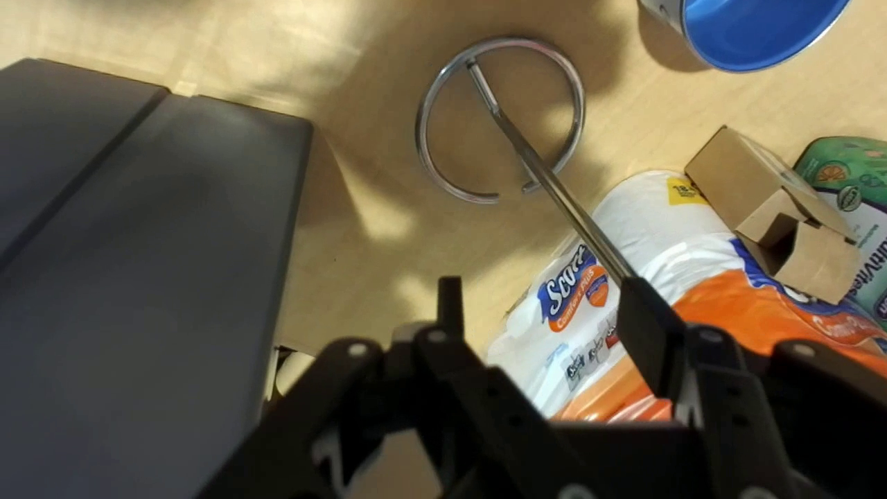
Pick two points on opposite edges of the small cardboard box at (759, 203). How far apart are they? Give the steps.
Actual size ≈ 14.7 cm
Edges: (702, 149), (849, 287)
Size in pixels = √((849 - 702)² + (287 - 149)²) = 202 px
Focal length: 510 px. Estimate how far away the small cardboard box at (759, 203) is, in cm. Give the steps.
Depth = focal length · actual size / size in pixels = 510 · 14.7 / 202 = 37.1 cm
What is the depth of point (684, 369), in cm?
11.4
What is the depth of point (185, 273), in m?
0.228
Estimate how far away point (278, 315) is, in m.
0.228
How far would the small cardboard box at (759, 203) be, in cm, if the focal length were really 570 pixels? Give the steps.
Depth = focal length · actual size / size in pixels = 570 · 14.7 / 202 = 41.5 cm
